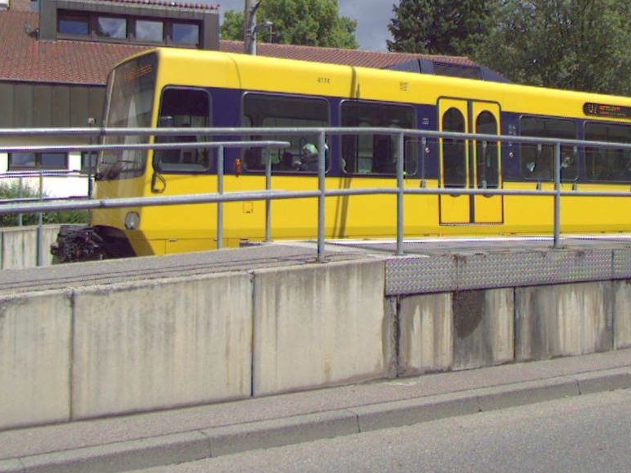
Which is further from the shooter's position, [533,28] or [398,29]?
[398,29]

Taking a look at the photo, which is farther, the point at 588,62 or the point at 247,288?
the point at 588,62

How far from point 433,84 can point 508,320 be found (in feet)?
24.2

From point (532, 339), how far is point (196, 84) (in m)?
6.18

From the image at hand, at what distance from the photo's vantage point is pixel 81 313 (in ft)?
15.3

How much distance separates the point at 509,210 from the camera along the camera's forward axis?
46.7ft

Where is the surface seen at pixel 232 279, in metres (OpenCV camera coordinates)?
(-0.54, 0.27, 5.20)

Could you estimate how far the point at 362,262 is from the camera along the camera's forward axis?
18.8 feet

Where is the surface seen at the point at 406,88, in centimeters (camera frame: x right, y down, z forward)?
(148, -231, 1296)

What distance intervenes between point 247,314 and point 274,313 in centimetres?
23

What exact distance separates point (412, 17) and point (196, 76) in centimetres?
3800

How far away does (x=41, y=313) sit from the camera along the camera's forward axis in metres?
4.54

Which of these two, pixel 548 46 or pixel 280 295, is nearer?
pixel 280 295

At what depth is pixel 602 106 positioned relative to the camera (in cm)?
1559

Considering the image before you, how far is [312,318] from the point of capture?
5.53 meters

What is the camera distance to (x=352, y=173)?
12450 mm

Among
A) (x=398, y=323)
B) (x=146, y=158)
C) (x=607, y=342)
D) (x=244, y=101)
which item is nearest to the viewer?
(x=398, y=323)

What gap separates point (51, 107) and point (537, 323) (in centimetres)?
1915

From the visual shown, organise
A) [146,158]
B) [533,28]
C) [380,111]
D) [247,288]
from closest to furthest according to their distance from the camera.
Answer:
[247,288], [146,158], [380,111], [533,28]

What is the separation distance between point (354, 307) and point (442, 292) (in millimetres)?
802

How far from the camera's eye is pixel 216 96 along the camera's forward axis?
1116 centimetres

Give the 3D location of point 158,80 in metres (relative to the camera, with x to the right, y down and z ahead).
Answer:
(-2.13, -2.04, 10.70)

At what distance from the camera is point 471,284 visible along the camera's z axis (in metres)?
6.34
